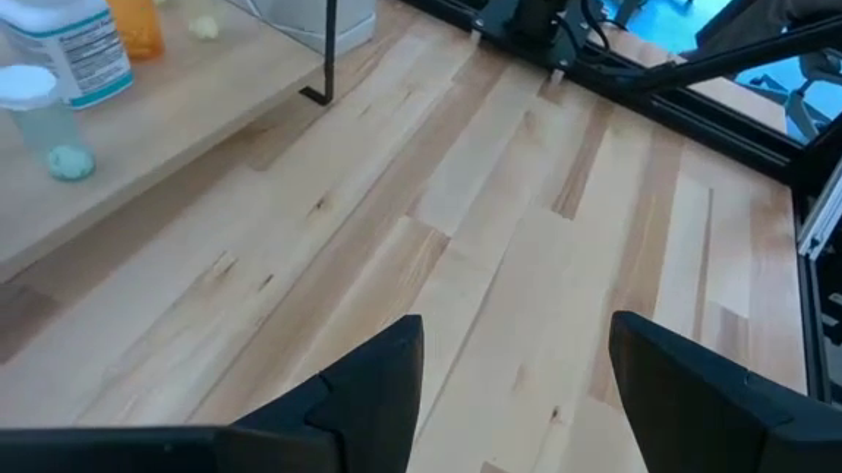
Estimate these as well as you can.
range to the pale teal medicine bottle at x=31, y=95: 23 centimetres.
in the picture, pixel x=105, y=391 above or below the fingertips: Below.
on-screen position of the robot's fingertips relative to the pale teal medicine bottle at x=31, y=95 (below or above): Below.
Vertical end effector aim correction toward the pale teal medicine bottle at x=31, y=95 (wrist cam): Up.
